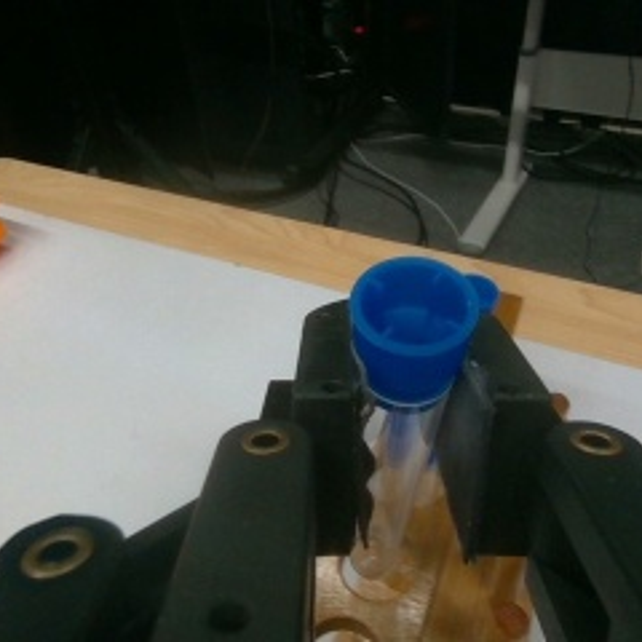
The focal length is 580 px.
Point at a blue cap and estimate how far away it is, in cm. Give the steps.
Pixel: (413, 303)
Edges: (414, 258), (414, 405)
Apparent size = 405 - 258 = 147 px
Physical size ≈ 2.2 cm
Depth = focal length * physical size / apparent size = 580 * 2.2 / 147 = 8.7 cm
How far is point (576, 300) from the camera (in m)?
0.41
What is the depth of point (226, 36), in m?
1.44
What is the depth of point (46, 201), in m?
0.56
